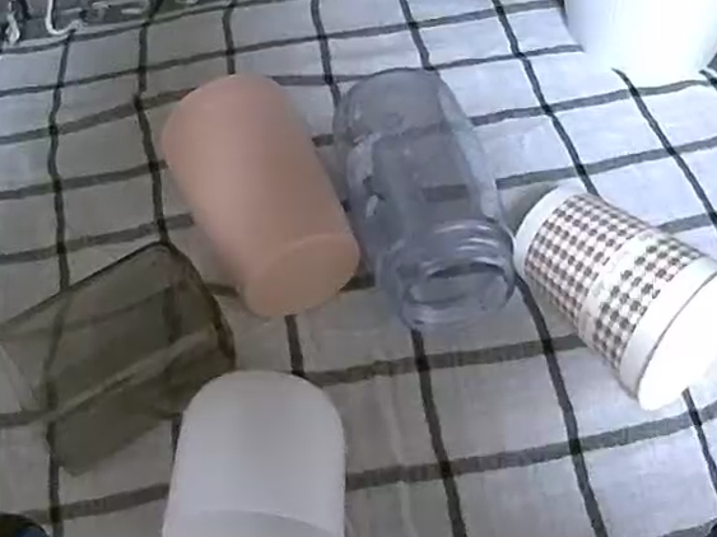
(1) Which is nearer in depth, the pink cup seen at 247,171 or the white cup seen at 254,498?
Solution: white cup
(2) From the image, estimate how long the pink cup seen at 247,171 really is. [inches] A rough figure will do. Number only.
Solution: 5
(3) Report the point-to-point distance between the checked paper cup seen at 651,302 and the pink cup seen at 247,171. [inches] A rough figure will do. Number only.
Solution: 7
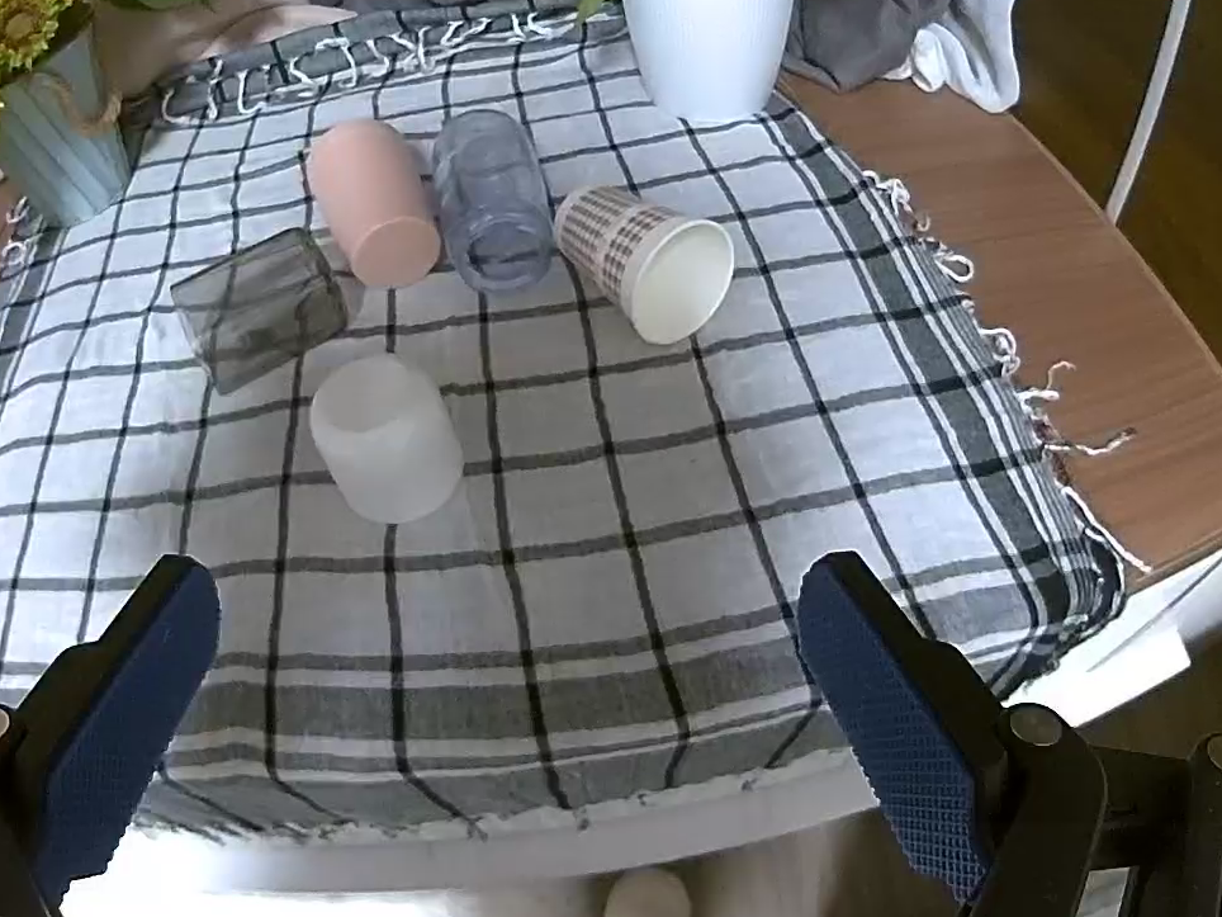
(4) Which is nearer in depth, the pink cup seen at 365,180 or the sunflower pot seen at 62,151?
Solution: pink cup
(5) Report the point-to-point distance between the pink cup seen at 365,180 and the sunflower pot seen at 62,151. [inches] A rough figure will do. Number only.
Solution: 12
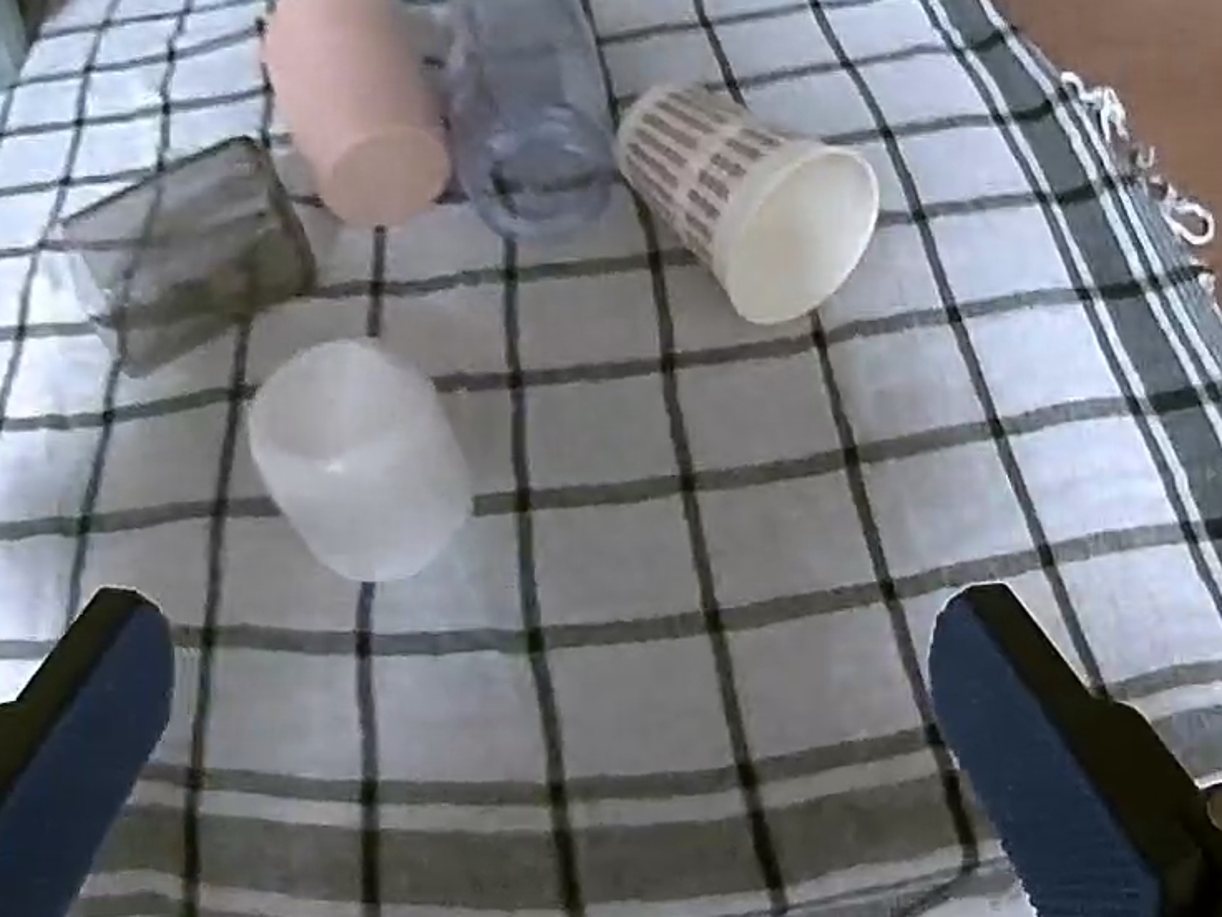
(6) Which is nearer in depth, the pink cup seen at 354,98 or the checked cloth?
Solution: checked cloth
(7) Report the point-to-point distance between the white cup seen at 354,451 and the checked cloth seen at 640,721. [inches] A rough figure will do. Number only.
Solution: 5
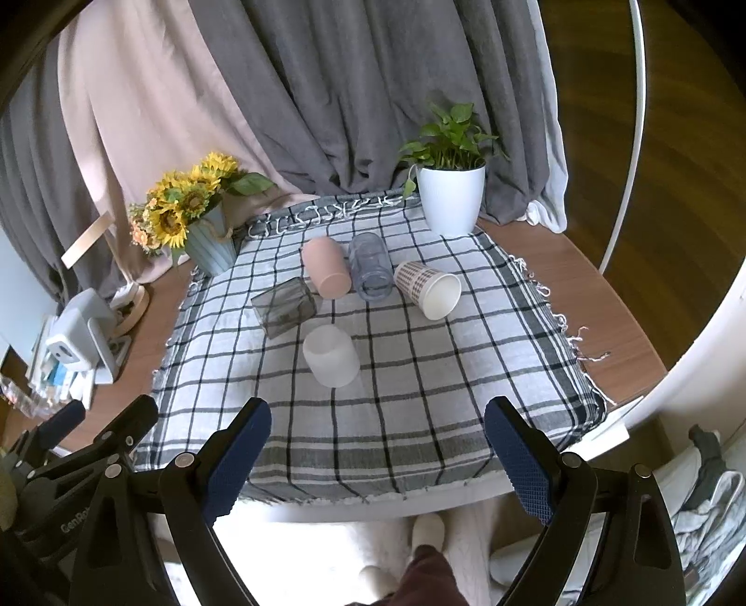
(8) Which is nearer in depth, the sunflower pot seen at 208,244 or the checked cloth?
Solution: checked cloth
(9) Report the point-to-point distance between the sunflower pot seen at 208,244 and the checked cloth seen at 402,430. [inches] A rough figure will do. Number only.
Solution: 21
